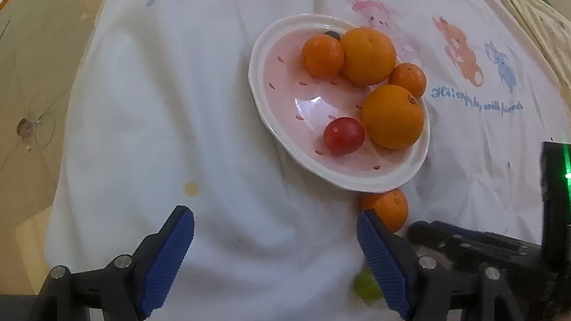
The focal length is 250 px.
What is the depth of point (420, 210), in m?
0.220
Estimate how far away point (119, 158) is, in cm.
16.0
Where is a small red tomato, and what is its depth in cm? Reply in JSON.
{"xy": [344, 134], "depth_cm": 20.3}
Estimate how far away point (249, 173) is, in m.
0.186
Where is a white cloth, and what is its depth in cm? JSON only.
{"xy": [163, 114], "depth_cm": 17.7}
